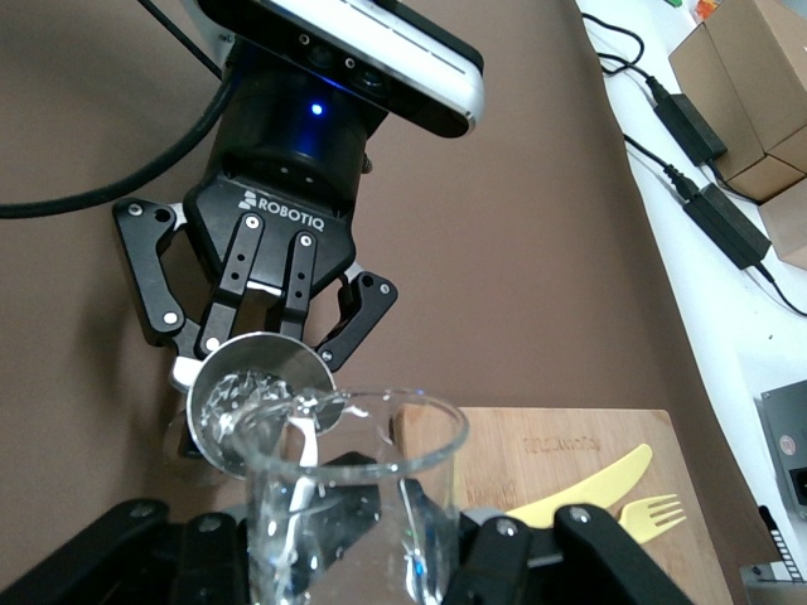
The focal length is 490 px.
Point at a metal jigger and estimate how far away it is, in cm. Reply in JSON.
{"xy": [259, 368], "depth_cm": 17.8}
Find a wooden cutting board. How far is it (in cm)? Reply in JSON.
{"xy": [522, 454], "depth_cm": 32.1}
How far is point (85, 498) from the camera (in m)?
0.231
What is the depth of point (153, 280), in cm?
19.4
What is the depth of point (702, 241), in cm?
59.4
